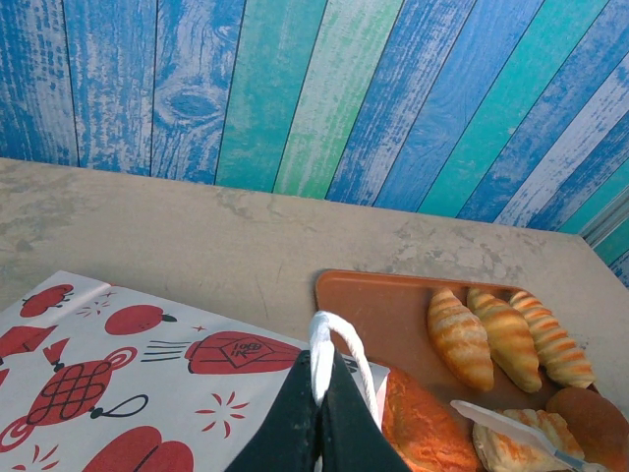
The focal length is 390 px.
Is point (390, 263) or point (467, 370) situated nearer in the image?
point (467, 370)

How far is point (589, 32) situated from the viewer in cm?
54.8

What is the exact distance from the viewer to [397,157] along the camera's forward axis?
0.644 m

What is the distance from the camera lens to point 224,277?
469 millimetres

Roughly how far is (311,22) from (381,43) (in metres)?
0.101

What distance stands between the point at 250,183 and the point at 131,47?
246 millimetres

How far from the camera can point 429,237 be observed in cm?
66.5

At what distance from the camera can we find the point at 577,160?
72.4 centimetres

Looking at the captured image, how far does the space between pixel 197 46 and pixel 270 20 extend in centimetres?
9.6

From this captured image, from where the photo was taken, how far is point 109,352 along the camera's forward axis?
25.3 cm

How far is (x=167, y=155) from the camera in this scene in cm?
56.2

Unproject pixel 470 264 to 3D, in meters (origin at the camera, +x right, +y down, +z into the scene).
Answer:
(0.260, 0.046, 0.645)

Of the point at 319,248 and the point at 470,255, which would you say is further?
the point at 470,255

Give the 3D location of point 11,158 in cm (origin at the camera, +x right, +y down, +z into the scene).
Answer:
(-40.6, -10.3, 50.6)

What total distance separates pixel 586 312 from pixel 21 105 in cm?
90.0

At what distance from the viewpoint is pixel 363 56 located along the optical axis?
51.7cm

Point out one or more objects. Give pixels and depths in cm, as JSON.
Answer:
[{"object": "orange loaf", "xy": [423, 424], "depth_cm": 36.0}]

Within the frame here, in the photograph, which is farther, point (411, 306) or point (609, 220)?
point (609, 220)
